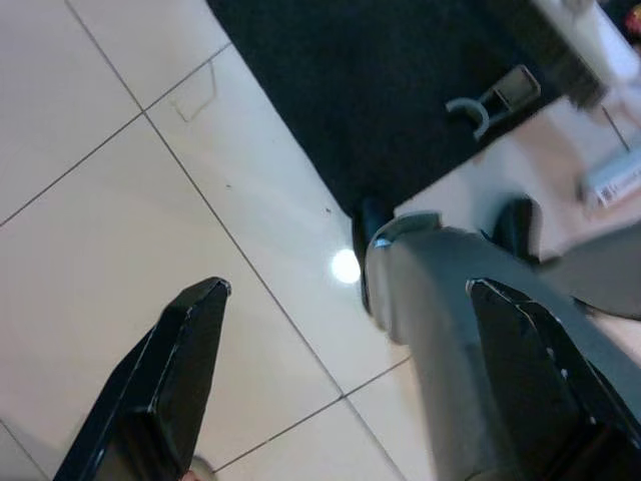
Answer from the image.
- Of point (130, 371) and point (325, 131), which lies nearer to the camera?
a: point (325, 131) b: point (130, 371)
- b
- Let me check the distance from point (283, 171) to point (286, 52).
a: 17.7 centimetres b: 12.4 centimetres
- a
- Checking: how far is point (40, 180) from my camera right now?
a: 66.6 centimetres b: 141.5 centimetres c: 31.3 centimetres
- a
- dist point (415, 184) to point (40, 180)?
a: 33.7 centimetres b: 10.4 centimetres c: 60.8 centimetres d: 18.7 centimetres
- c
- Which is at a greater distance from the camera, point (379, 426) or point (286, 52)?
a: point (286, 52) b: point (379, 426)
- b
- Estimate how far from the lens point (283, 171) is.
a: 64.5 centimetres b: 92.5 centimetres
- a
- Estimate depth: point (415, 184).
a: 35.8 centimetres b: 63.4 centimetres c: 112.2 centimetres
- b
